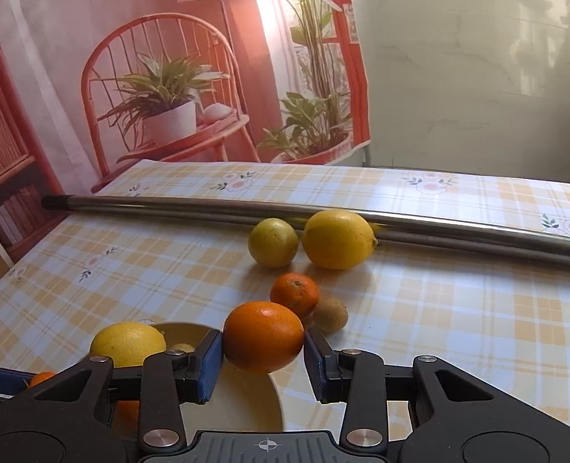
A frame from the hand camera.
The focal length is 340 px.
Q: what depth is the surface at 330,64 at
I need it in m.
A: The surface at 330,64 sits about 1.00 meters away.
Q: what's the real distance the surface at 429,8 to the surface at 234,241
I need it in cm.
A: They're about 116 centimeters apart.
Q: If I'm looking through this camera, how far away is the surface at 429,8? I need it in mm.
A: Approximately 971 millimeters.
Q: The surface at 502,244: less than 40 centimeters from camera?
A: yep
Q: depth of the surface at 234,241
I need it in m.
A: Close to 0.38 meters.
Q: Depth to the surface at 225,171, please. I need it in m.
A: I'd estimate 0.55 meters.
